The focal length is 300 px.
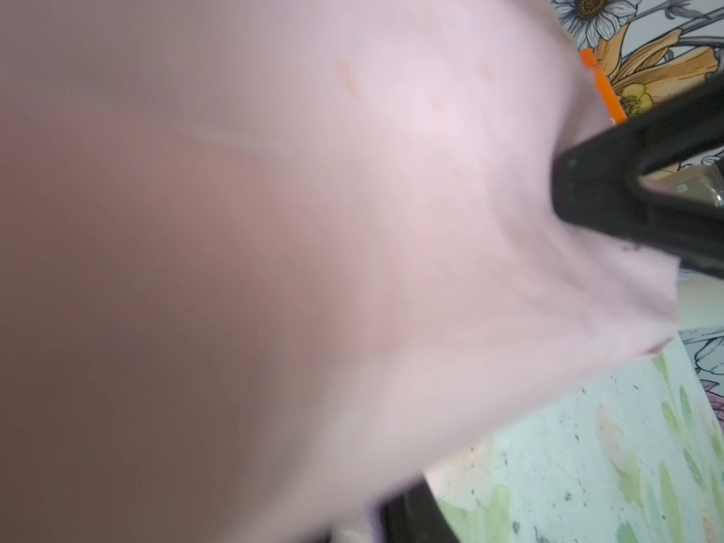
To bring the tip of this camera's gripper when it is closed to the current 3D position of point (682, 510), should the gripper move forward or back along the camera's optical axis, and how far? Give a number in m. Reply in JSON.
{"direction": "forward", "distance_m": 0.156}

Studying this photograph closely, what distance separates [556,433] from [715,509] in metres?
0.273

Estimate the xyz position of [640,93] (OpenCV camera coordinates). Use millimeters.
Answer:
(412, -246, 446)

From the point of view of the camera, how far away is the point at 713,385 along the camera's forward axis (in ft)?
1.465

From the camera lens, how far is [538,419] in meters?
0.174

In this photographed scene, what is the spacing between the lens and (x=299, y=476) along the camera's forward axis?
0.204 ft

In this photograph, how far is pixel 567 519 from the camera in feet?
0.536

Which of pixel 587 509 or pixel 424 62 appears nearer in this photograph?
pixel 424 62

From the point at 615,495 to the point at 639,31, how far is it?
22.42 inches

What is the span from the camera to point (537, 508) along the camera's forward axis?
152 mm

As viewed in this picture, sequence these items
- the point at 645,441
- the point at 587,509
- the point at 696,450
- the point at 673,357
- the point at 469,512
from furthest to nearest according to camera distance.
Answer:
the point at 673,357 > the point at 696,450 > the point at 645,441 > the point at 587,509 > the point at 469,512

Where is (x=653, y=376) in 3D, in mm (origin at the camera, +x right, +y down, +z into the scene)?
(283, 95, 303)

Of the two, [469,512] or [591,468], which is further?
[591,468]

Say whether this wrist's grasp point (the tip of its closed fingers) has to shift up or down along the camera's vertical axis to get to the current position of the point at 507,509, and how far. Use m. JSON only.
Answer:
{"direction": "down", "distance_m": 0.052}

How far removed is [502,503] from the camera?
5.49 inches

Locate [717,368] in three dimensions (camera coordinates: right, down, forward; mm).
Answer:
(502, 127, 441)

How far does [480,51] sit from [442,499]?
0.138 meters

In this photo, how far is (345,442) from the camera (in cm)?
6.7

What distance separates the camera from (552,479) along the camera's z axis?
0.165m

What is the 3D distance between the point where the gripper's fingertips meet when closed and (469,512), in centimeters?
7.0

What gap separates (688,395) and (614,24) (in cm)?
49.0

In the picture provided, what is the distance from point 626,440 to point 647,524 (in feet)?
0.152

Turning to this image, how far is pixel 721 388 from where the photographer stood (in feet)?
1.448

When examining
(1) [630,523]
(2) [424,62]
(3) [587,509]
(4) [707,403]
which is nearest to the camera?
(2) [424,62]

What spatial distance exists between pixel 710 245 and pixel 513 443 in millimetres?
127

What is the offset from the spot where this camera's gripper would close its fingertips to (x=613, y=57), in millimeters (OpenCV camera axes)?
(388, -355, 366)
